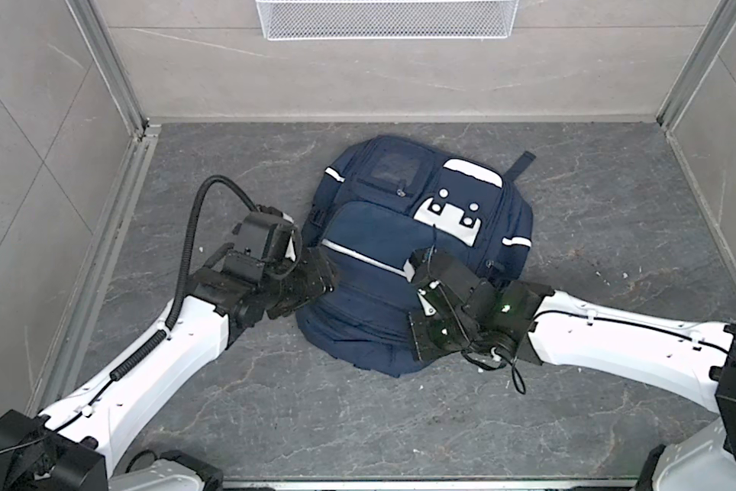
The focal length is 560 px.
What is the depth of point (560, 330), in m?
0.544
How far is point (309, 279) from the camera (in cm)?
75.2
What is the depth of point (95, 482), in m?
0.407
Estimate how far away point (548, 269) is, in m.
1.001
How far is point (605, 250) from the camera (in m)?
1.028
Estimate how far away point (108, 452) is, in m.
0.432
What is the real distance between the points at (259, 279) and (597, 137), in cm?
86.1
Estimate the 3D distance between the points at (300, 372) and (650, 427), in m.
0.536
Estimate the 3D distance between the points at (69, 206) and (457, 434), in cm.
78.0
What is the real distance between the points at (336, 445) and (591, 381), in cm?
40.8
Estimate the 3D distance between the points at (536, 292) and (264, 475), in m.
0.482
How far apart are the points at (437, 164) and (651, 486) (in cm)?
60.0
